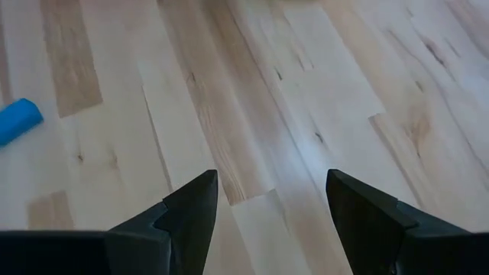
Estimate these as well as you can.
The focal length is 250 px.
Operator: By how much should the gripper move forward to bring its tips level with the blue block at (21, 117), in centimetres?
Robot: Around 13.5 centimetres.
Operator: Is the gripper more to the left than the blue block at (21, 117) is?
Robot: No.
